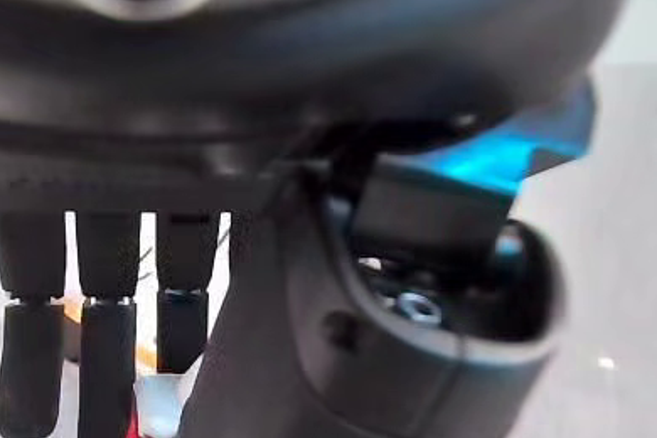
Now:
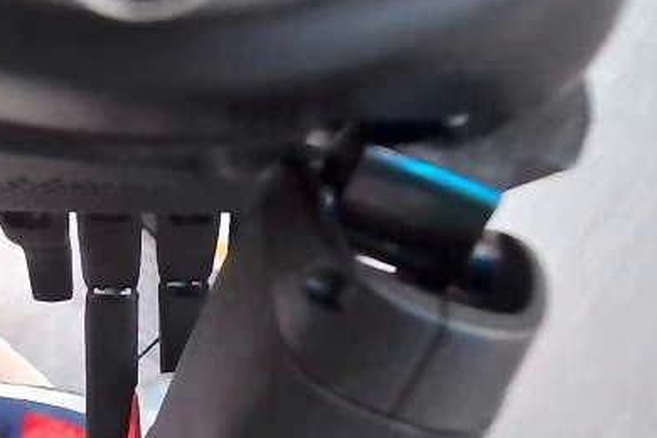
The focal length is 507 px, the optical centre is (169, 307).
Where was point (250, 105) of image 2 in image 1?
on the gripper
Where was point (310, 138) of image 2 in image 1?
on the gripper
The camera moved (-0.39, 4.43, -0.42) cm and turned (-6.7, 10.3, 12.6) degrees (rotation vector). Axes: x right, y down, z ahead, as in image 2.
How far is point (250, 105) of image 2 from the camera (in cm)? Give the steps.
In image 1: it moves with the camera, so can't triangulate
Depth by eye ~ 4.9 cm
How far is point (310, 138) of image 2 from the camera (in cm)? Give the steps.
In image 1: it moves with the camera, so can't triangulate
Depth by eye ~ 5.3 cm
